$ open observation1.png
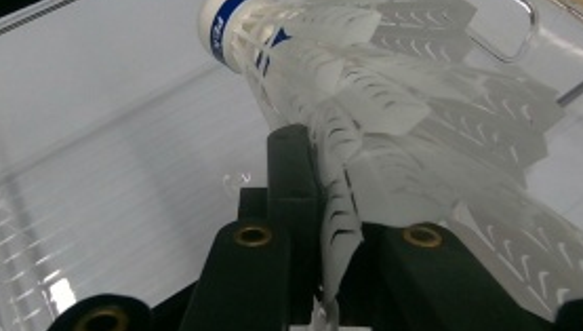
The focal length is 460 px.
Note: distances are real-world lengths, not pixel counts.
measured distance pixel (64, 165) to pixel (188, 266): 3.6 in
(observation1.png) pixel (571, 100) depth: 9.4 in
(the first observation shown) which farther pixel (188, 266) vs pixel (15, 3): pixel (15, 3)
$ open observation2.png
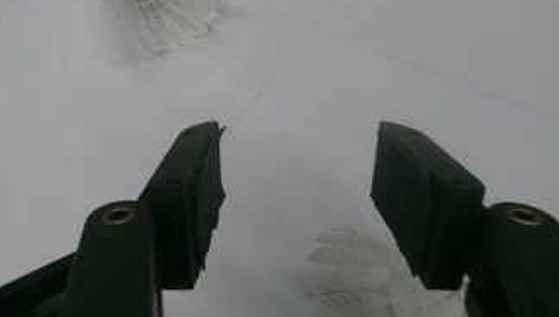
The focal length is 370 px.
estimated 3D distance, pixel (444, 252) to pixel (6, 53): 10.6 in
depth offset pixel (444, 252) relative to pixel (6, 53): -5.7 in
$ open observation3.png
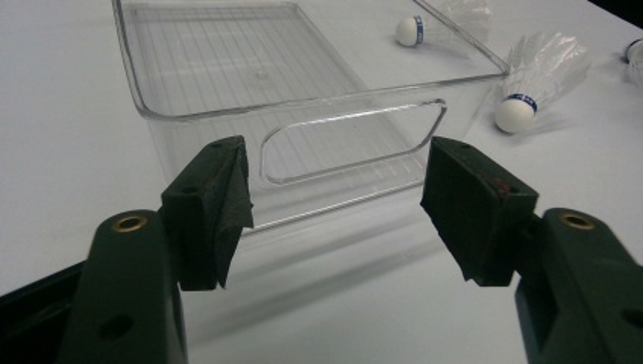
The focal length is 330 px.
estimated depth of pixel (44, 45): 9.0 in
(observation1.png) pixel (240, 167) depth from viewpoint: 9.0 in
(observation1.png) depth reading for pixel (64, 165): 9.2 in
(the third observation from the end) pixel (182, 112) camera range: 9.8 in
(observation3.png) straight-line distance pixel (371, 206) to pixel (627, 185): 8.0 in
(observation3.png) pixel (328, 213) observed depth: 7.0 in
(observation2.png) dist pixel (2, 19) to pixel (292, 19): 7.8 in
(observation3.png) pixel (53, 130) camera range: 7.2 in
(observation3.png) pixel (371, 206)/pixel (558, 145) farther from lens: pixel (558, 145)
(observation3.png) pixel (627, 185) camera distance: 9.4 in
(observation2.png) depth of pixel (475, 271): 3.0 in
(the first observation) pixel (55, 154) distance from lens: 9.4 in
